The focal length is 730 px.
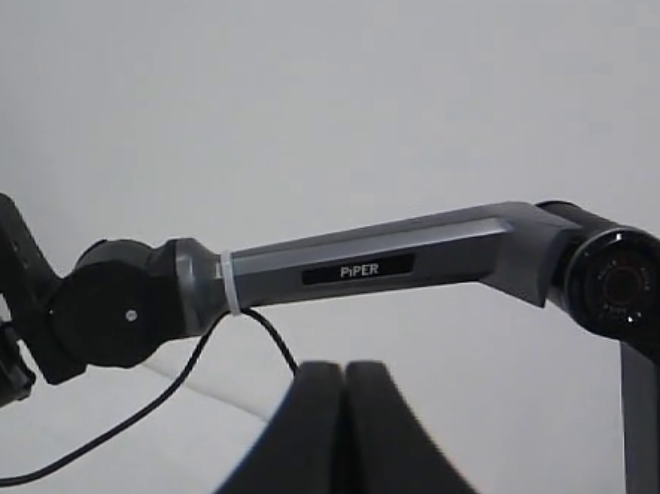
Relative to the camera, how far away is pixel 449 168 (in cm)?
68.6

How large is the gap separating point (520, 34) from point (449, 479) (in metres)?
0.606

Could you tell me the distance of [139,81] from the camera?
78.0cm

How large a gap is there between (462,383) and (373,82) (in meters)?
0.310

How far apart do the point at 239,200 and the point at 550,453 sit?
0.400m

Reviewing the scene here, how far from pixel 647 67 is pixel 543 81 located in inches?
3.24

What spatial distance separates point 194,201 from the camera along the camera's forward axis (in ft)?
2.611

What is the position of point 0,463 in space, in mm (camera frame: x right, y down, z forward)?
(-273, 179, 625)

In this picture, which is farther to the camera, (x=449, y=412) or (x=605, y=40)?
(x=449, y=412)

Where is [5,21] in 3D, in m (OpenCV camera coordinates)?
(-0.366, -0.255, 0.822)

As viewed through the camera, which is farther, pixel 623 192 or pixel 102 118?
pixel 102 118

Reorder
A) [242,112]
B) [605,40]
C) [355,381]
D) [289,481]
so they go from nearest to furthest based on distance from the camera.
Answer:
[289,481], [355,381], [605,40], [242,112]

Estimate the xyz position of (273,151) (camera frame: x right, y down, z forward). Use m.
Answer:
(-0.058, -0.098, 0.746)

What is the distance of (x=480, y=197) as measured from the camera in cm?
68.3

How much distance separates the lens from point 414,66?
2.201 ft

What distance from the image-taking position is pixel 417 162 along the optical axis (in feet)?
2.280

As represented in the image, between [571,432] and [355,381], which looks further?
[571,432]

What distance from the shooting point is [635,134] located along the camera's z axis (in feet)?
2.040

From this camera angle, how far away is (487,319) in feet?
2.345

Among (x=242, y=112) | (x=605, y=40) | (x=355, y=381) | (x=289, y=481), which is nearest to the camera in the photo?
(x=289, y=481)

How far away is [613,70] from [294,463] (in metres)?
0.606

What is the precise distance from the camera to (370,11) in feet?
2.202

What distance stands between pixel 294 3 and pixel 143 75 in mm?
190
